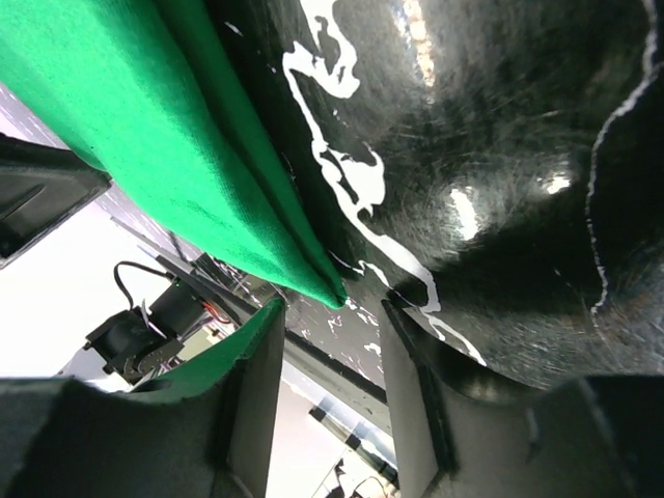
From this vantage point, how far off is the spot at pixel (307, 101) in cm?
Answer:
8.9
ok so the spot at pixel (348, 135) and the spot at pixel (478, 98), which one is further away from the camera in this shot
Answer:
spot at pixel (348, 135)
From the camera, how far is the spot at pixel (255, 362) in cm?
Answer:
9.3
